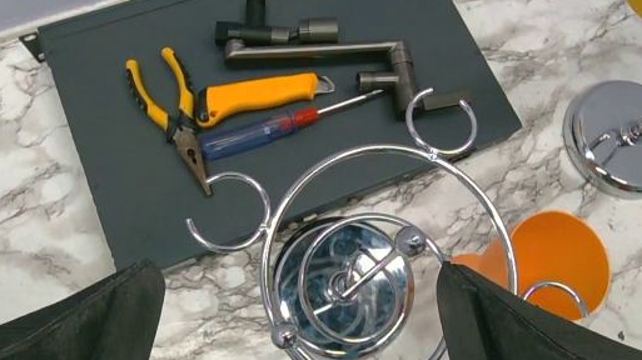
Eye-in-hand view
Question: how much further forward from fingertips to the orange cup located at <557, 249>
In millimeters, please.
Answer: About 157 mm.

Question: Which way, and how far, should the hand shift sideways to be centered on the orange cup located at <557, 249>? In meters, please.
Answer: 0.205 m right.

